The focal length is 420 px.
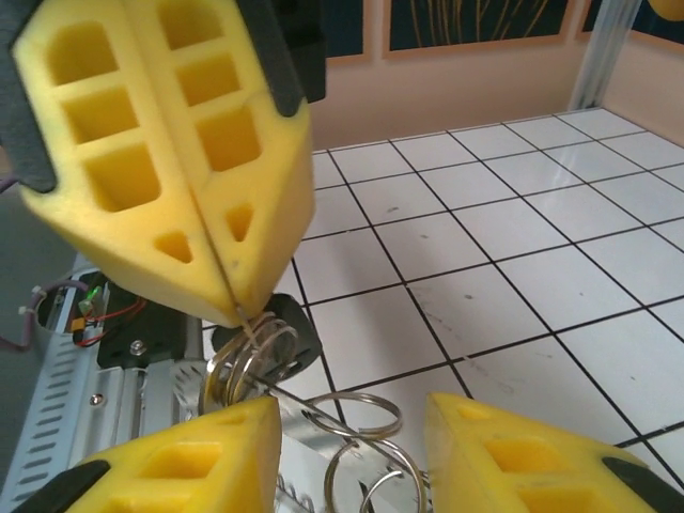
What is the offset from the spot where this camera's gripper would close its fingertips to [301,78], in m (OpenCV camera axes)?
(-0.015, -0.093, 0.043)

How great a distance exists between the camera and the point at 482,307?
15.59 inches

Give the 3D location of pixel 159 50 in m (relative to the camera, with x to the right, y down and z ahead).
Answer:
(-0.032, -0.037, 0.075)

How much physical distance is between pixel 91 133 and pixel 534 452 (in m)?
0.10

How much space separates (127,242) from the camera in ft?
0.23

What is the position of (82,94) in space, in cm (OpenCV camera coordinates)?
(-4.4, -2.8, 7.1)

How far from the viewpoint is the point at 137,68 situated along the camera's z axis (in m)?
0.07

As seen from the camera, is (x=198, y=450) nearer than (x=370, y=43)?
Yes

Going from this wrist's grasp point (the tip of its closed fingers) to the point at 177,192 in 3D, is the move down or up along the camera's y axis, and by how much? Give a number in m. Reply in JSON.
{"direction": "up", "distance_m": 0.046}

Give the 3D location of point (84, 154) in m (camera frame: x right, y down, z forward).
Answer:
(-0.043, -0.018, 0.071)

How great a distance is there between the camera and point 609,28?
0.71 m

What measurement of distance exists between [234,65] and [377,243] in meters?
0.40

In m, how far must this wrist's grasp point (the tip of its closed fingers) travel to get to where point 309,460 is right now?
0.22

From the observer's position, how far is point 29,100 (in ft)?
0.23

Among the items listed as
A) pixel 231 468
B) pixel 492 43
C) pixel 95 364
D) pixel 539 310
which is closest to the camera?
pixel 231 468

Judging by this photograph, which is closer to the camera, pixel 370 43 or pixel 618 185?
pixel 618 185

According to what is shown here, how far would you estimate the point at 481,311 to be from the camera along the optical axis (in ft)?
1.28

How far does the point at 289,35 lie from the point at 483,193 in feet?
1.51

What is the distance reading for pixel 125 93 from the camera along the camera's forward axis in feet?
0.24

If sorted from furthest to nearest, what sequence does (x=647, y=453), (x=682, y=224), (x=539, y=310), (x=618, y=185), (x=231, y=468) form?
(x=618, y=185) → (x=682, y=224) → (x=539, y=310) → (x=647, y=453) → (x=231, y=468)

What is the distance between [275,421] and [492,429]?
43 millimetres

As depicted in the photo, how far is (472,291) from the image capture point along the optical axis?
1.352 feet

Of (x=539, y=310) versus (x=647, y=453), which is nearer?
(x=647, y=453)

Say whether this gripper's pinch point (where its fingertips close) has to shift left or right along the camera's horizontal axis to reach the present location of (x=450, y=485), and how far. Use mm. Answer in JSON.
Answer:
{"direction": "right", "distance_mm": 17}

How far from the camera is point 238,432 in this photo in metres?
0.07

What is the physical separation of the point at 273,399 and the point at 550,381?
0.31 m

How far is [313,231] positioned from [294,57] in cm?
36.4
